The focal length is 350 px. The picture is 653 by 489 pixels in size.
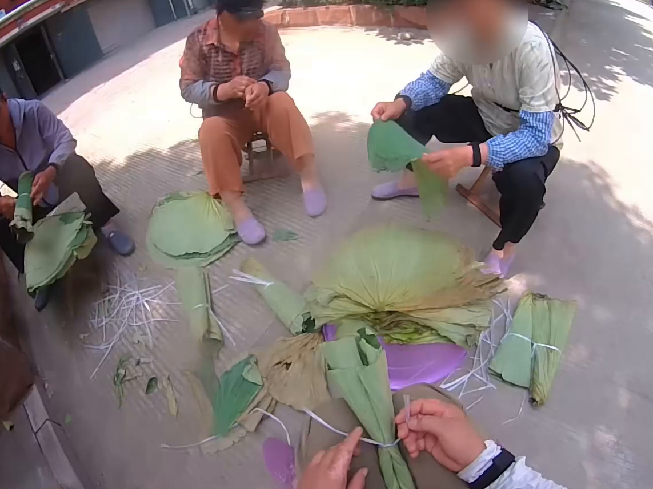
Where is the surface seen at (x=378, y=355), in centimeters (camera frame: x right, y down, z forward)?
(7.3, 15.5, 46.9)

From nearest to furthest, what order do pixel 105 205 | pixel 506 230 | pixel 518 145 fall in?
pixel 518 145 < pixel 506 230 < pixel 105 205

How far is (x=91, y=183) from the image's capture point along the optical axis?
1402 mm

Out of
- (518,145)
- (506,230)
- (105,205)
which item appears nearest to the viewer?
(518,145)

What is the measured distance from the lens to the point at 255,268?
128.5cm

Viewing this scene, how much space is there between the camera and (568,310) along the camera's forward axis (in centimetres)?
95.2

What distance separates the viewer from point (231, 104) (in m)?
1.434

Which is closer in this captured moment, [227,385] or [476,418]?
[476,418]

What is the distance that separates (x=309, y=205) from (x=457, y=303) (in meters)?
0.858

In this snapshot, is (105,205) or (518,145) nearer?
(518,145)

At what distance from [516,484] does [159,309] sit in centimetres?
131.3

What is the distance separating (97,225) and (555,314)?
6.660ft

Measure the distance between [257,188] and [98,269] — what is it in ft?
2.940

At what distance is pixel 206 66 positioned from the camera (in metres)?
1.284

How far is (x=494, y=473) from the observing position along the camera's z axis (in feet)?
1.104

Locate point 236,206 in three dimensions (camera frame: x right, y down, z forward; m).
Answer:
(-0.364, -0.155, 1.387)

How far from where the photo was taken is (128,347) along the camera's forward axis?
116.9 cm

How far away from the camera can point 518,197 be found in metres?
0.865

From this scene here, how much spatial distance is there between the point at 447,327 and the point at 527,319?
0.385 metres

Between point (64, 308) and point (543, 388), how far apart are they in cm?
199.1

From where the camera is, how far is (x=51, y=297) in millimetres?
1407

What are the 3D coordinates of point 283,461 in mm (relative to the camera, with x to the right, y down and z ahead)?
(-119, 602, 835)

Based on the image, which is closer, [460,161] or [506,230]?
[460,161]
